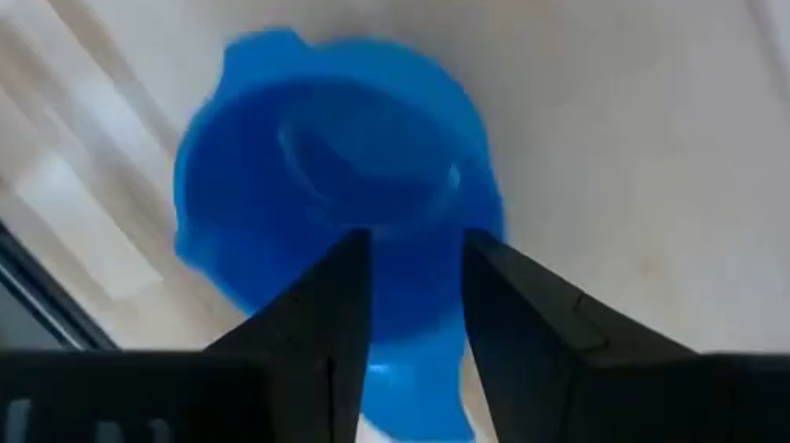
Does the end effector have to travel left to line up with the blue cup? (yes/no)
Answer:
Yes.
How far forward along the approach axis does the blue cup sit relative to the gripper's fingertips? Use a full sentence.
Answer:
For the fingertips to be even with the blue cup, the arm must advance 1.6 inches.
To point my fingers straight at the blue cup, up or down in my image? Use a full sentence.
Answer:
To point right at the blue cup, the image-frame shift for the gripper is up.
